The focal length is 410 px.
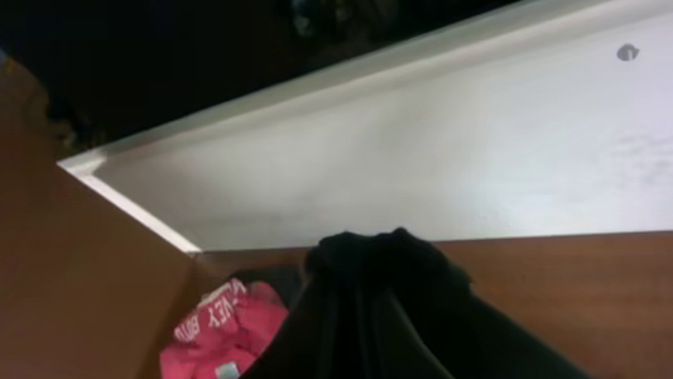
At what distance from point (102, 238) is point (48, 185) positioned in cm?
17.0

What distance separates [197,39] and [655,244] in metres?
0.876

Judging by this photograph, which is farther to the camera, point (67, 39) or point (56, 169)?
point (56, 169)

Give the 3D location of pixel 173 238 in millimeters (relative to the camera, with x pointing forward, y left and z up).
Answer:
(1143, 449, -134)

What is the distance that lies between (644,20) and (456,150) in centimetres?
25.8

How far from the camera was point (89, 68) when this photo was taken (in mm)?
905

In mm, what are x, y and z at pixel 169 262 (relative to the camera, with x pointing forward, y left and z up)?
(1129, 454, -198)

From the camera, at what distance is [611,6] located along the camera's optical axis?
1.214 ft

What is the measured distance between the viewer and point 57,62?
898 mm

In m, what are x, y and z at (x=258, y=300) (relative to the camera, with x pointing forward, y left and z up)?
(0.786, 0.148, -0.210)

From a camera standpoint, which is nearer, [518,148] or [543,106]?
[543,106]

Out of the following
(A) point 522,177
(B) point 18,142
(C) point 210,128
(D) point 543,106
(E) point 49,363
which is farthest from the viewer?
(B) point 18,142

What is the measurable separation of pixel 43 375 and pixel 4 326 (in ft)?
0.417

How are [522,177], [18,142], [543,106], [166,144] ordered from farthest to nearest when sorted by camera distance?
[18,142] > [166,144] > [522,177] > [543,106]

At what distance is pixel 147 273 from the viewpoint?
1071 millimetres

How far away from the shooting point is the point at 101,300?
0.971 metres

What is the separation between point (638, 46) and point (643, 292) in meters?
0.355

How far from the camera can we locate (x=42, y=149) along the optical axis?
97.1 cm

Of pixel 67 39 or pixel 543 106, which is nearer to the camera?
pixel 543 106

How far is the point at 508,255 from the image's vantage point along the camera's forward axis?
692 mm

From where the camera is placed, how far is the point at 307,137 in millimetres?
648

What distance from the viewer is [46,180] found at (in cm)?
95.9

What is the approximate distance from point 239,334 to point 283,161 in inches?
12.81
